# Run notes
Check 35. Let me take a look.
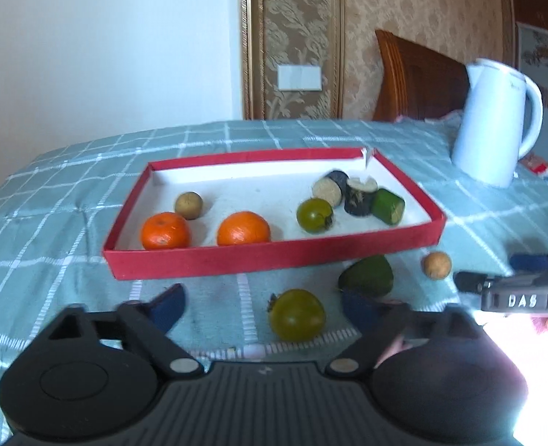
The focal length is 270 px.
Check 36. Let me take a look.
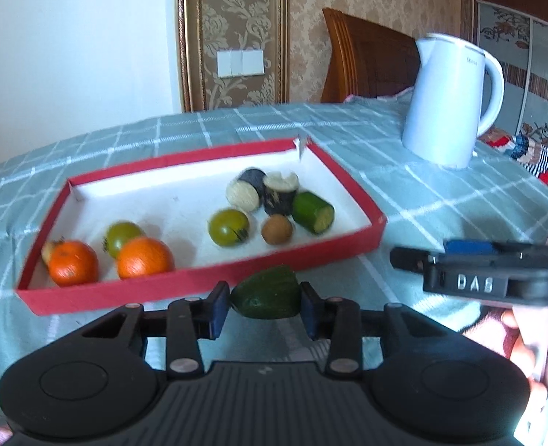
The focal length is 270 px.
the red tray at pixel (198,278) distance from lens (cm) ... 17.6
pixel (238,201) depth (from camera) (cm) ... 26.7
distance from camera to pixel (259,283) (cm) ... 13.7
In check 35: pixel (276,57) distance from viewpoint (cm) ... 77.6
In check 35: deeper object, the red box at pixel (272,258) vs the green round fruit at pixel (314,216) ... green round fruit
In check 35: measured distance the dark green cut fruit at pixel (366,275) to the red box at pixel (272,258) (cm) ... 7.2
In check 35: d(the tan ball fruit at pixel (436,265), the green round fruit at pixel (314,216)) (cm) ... 11.8
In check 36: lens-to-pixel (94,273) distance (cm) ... 17.9
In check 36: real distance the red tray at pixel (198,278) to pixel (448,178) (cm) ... 39.3
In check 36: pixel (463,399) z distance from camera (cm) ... 3.9
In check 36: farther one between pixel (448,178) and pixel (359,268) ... pixel (448,178)
